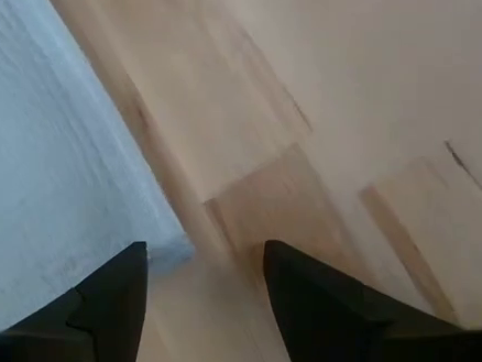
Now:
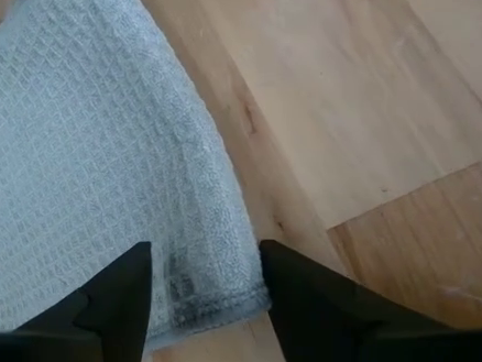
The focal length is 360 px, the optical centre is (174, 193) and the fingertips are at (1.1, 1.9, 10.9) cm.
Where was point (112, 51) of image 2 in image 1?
[31, 52]
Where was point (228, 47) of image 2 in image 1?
[122, 60]
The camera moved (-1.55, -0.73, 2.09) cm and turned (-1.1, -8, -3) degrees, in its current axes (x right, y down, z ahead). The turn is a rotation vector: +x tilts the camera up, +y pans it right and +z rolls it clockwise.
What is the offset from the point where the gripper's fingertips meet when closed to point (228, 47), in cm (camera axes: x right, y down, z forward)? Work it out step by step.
Same point in image 1: (122, 60)
Lens distortion: small
Without the rotation = (122, 60) rotated by (1.1, 8, 3) degrees = (180, 52)
Shift in x = 180 − 228 = -48 px
Pixels from centre = 180 − 174 = 6 px
Depth = (focal length × move right − pixels from centre × move ahead) / shift = (360 × (-1.55) − 6 × 2.09) / (-48) = (-558 − 12.54) / (-48) = -570.54 / (-48) = 11.9 cm
Right of the camera = (x − centre x) × depth / focal length = (228 − 174) × 11.9 / 360 = 1.8 cm
Down from the camera = (y − centre y) × depth / focal length = (47 − 193) × 11.9 / 360 = -4.8 cm
Offset = (right, down, depth) − fingertips = (1.8, -4.8, 11.9) − (1.1, 1.9, 10.9) = (0.7, -6.7, 1.0) cm
Between the fingers? no
